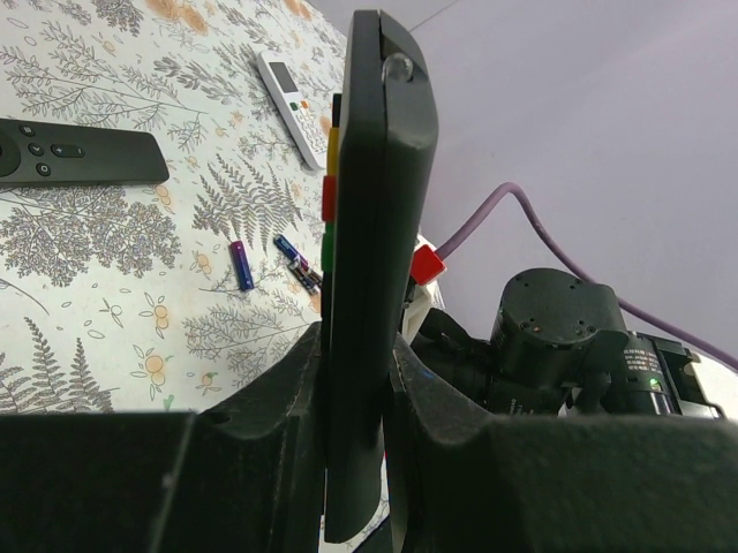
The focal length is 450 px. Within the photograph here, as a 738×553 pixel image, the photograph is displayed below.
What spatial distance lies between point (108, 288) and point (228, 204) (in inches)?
5.70

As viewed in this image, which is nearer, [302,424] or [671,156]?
[302,424]

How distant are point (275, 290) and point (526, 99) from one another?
0.60m

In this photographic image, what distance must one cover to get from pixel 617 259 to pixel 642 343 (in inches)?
17.89

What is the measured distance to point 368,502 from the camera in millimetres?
108

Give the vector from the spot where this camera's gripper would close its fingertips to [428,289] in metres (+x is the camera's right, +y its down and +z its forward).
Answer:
(0.043, -0.013, 0.125)

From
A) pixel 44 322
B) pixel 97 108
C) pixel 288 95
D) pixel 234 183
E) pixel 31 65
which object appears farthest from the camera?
pixel 288 95

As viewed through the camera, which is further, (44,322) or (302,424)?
(44,322)

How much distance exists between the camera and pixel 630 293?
2.289ft

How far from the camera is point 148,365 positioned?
0.942 ft

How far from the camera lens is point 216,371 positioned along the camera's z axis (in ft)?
1.09

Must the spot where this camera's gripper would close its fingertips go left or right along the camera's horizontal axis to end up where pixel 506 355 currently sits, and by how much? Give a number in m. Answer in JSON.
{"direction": "right", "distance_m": 0.090}

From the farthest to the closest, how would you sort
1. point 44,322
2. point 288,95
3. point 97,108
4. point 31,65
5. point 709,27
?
1. point 709,27
2. point 288,95
3. point 97,108
4. point 31,65
5. point 44,322

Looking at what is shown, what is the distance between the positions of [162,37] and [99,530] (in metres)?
0.46

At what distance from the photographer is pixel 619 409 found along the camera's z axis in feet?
0.92

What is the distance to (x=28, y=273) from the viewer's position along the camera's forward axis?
24.3 cm

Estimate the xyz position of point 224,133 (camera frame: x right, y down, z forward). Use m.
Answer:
(-0.128, -0.139, 0.425)

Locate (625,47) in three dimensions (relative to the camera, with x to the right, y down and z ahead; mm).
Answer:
(417, -366, 701)

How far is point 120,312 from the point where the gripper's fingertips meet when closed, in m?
0.20

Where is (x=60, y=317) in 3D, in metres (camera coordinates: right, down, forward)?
(-0.168, 0.021, 0.250)

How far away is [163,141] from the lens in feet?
1.17

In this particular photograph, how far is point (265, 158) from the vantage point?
1.538 ft

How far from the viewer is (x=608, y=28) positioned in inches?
28.05

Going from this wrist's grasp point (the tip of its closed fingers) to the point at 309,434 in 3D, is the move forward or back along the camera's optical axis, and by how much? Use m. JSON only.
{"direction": "back", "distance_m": 0.077}

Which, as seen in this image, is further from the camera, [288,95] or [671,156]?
[671,156]

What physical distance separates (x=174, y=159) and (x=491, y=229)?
1.917 ft

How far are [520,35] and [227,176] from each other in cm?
63.8
